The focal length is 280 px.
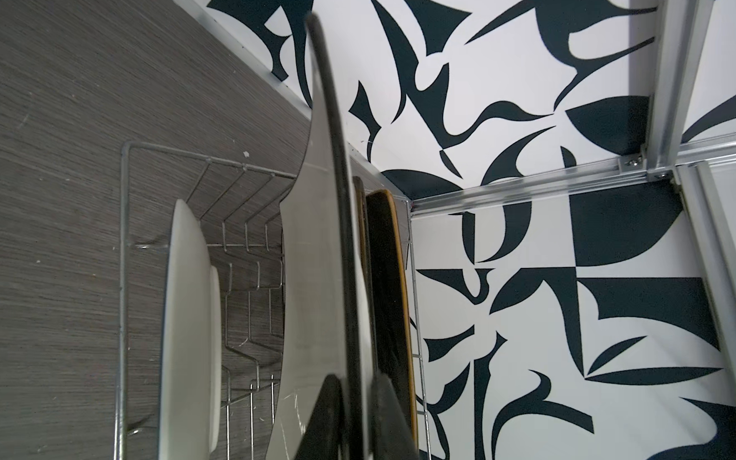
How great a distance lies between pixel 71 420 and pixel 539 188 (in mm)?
676

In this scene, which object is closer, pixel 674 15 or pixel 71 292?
pixel 71 292

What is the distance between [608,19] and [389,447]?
1.416 feet

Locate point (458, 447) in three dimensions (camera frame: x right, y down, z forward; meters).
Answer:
(0.157, 0.355, 0.499)

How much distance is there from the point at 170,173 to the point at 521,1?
403 mm

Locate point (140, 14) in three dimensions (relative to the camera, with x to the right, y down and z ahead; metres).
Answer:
(-0.227, -0.201, 0.268)

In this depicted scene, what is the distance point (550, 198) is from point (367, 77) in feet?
1.330

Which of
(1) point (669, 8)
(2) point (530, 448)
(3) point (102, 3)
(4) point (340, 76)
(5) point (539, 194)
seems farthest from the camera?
(5) point (539, 194)

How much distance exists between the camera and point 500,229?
585mm

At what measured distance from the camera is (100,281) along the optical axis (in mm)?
227

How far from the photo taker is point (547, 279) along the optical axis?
507mm

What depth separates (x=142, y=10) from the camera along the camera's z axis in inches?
10.62

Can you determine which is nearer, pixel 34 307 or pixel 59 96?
pixel 34 307

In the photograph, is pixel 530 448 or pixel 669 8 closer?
pixel 669 8

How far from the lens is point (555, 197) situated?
54.5 cm

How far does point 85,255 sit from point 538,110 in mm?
555

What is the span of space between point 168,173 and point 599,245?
24.50 inches

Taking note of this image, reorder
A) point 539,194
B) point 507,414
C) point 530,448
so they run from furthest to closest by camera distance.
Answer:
point 539,194 → point 507,414 → point 530,448

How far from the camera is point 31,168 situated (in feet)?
0.662

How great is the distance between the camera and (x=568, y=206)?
526mm

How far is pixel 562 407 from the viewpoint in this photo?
0.438 m

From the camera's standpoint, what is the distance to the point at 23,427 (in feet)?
0.617

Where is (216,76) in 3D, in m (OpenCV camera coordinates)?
(-0.180, -0.171, 0.323)
